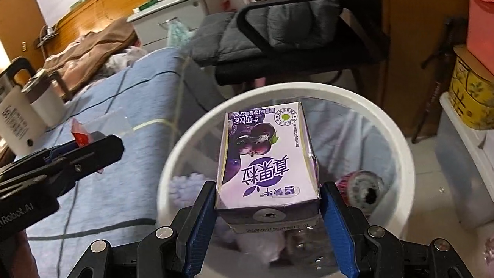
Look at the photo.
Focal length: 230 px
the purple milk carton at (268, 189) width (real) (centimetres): 5.1
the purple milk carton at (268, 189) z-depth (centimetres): 10.9
